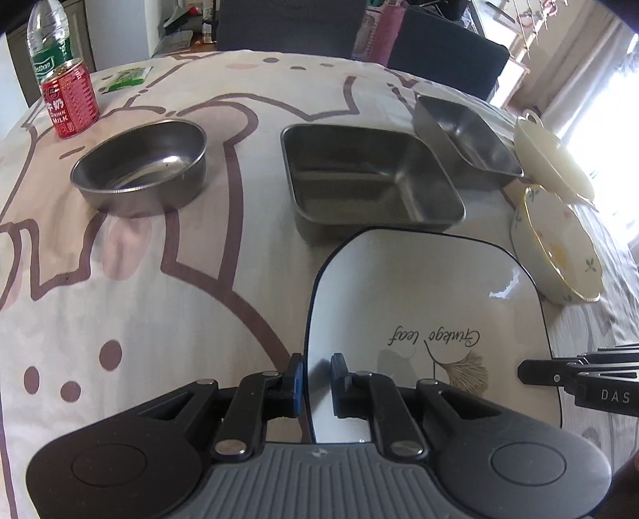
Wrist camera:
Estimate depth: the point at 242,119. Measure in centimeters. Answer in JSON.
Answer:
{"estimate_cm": 28.1}
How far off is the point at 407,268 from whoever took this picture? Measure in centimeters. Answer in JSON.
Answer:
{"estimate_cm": 16.2}
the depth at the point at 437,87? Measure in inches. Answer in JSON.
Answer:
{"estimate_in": 16.4}
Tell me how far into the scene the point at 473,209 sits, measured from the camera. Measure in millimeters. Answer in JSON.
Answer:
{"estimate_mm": 283}
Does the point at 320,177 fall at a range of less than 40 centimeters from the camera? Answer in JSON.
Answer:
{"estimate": true}
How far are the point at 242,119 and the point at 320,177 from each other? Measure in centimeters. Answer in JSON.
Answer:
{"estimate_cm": 12.3}
